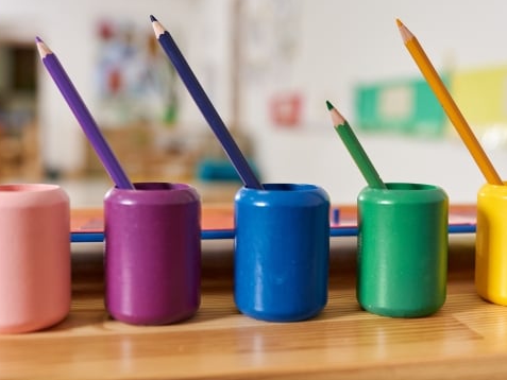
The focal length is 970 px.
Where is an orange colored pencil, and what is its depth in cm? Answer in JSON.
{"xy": [450, 104], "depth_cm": 51.4}
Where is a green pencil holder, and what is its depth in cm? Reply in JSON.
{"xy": [402, 249], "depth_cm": 49.5}
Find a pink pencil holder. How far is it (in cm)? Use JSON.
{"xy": [16, 257], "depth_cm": 45.9}
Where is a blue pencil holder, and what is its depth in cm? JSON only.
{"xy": [282, 252], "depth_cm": 48.4}
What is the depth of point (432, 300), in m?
0.498
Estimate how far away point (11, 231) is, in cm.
45.7
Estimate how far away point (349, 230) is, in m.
0.548
